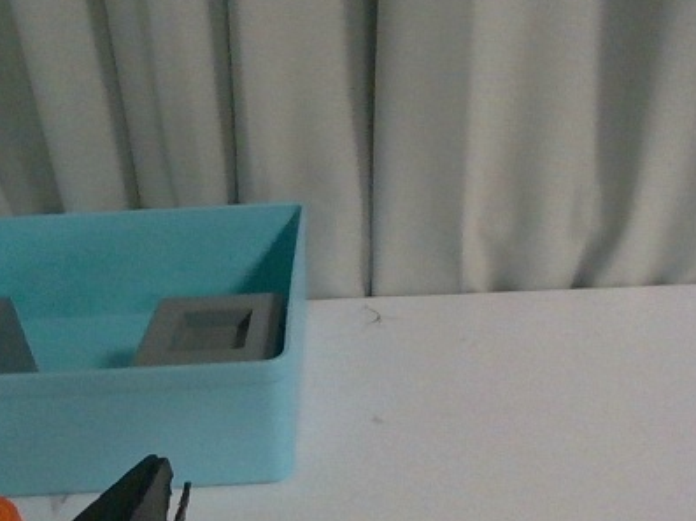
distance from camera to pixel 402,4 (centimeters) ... 51.2
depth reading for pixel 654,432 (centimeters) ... 47.5
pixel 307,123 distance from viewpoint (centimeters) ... 57.1
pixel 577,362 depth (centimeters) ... 55.0
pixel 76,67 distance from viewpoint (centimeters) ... 54.4
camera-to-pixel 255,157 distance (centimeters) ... 57.4
